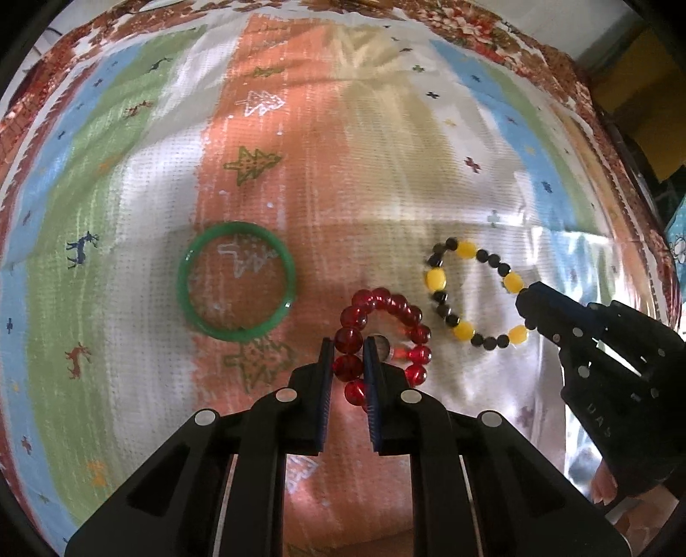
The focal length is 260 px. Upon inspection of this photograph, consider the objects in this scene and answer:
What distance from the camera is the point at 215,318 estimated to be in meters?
0.14

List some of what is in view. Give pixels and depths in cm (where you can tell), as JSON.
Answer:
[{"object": "red bead bracelet", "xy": [384, 302]}, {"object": "striped cloth", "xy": [343, 149], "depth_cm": 18.5}, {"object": "green bangle", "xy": [236, 282]}]

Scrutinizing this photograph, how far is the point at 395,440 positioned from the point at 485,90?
45.5cm

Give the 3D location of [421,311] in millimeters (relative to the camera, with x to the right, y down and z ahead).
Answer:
(43, 17, 150)

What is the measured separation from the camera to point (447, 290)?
0.562 feet

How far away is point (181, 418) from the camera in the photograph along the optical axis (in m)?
0.11

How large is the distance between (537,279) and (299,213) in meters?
0.21

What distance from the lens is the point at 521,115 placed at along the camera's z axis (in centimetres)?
29.5

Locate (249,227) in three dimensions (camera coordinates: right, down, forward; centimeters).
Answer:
(-6.1, -3.5, 15.4)

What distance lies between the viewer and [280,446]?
6.0 cm

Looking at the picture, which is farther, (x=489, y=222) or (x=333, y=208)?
(x=489, y=222)

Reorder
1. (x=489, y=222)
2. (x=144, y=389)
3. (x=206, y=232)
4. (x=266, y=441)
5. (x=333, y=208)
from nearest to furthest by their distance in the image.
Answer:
1. (x=266, y=441)
2. (x=144, y=389)
3. (x=206, y=232)
4. (x=333, y=208)
5. (x=489, y=222)

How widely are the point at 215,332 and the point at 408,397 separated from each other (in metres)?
0.11

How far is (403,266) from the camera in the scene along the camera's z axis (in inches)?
6.66

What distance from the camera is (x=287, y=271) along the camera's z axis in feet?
0.51

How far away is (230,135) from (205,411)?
191mm

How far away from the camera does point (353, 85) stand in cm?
21.3

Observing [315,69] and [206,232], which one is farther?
[315,69]
